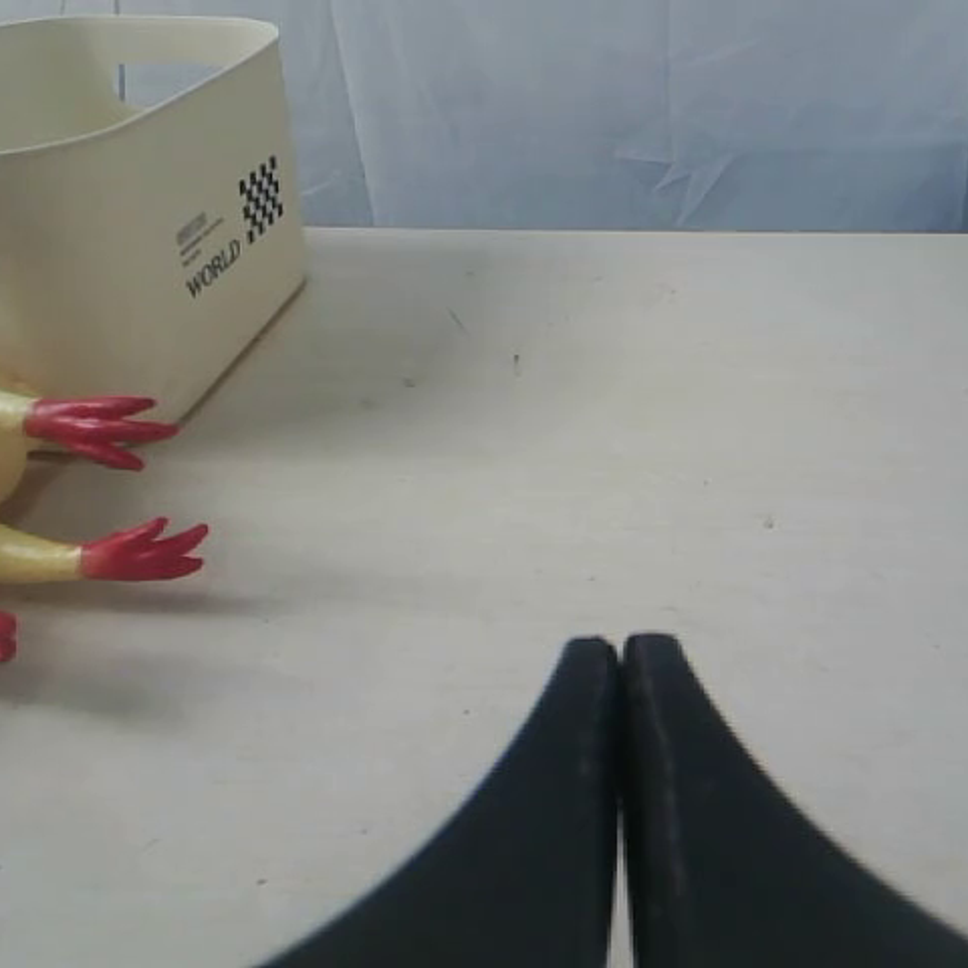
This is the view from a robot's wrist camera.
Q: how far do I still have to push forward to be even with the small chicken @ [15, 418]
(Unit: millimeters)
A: approx. 226 millimeters
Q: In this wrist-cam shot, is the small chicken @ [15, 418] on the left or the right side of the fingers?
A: left
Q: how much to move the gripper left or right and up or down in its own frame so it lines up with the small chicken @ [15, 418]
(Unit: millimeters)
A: 206 millimeters left; 39 millimeters down
